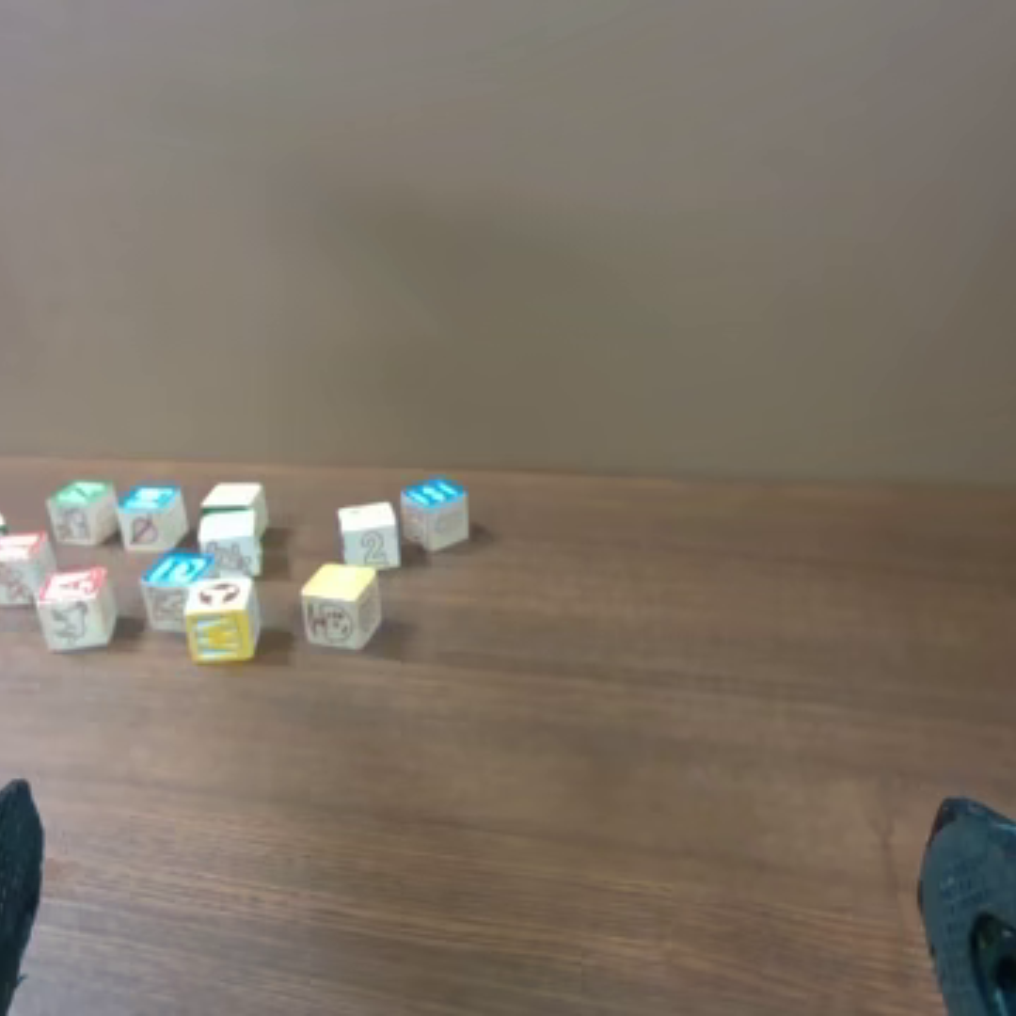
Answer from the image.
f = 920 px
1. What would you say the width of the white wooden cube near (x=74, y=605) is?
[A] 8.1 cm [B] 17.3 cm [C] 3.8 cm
C
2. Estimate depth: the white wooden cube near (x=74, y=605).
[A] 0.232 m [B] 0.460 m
B
